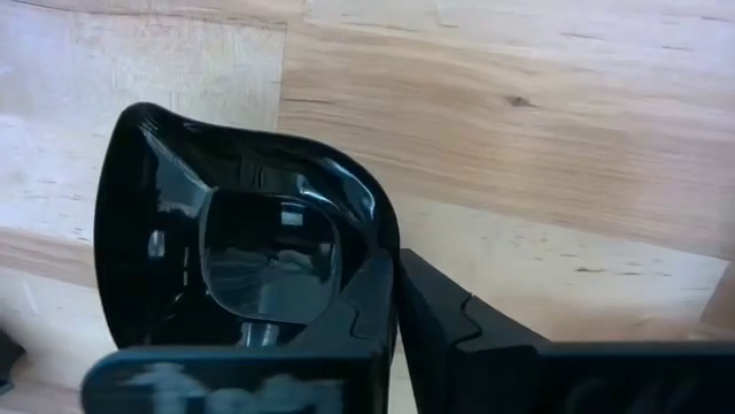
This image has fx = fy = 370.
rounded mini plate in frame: Yes
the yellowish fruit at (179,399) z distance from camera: No yellowish fruit in this image
